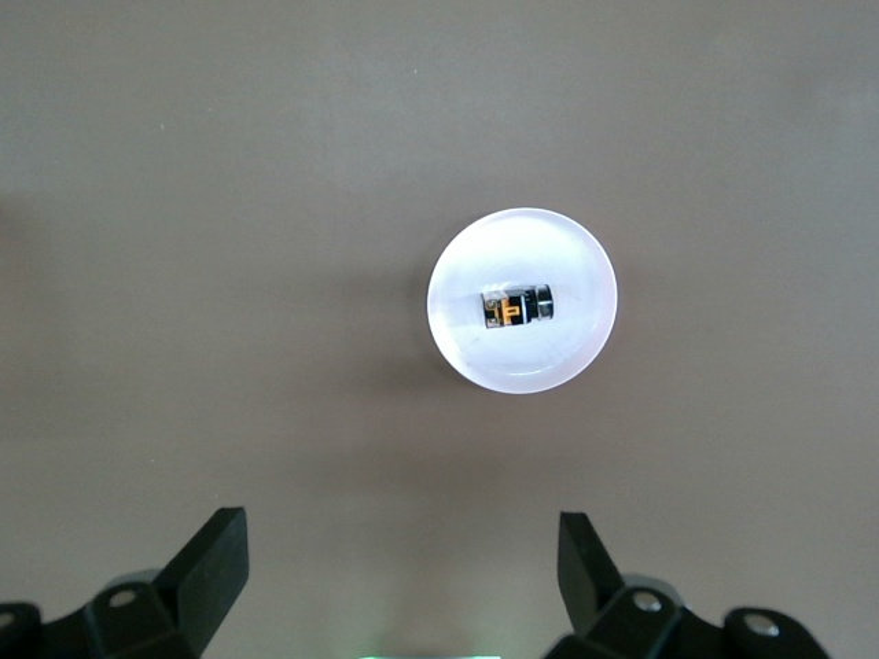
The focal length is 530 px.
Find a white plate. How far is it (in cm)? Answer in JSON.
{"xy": [514, 247], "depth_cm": 52.1}
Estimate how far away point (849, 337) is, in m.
0.548
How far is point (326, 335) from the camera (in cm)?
54.6
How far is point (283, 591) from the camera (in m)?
0.625
